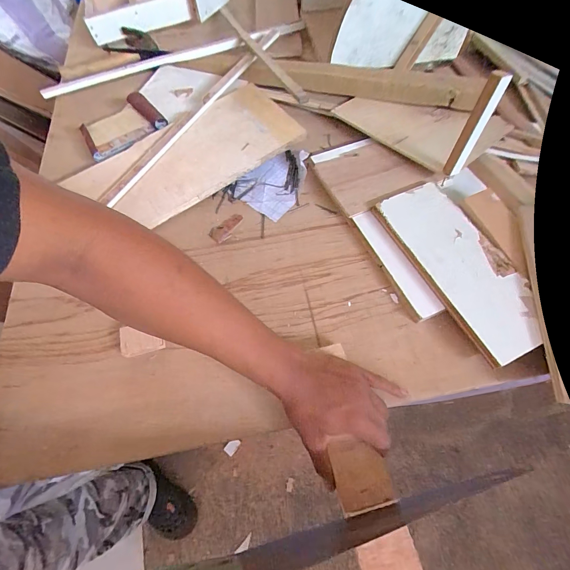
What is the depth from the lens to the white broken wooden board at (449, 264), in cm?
45.2
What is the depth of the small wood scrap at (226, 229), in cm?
52.1
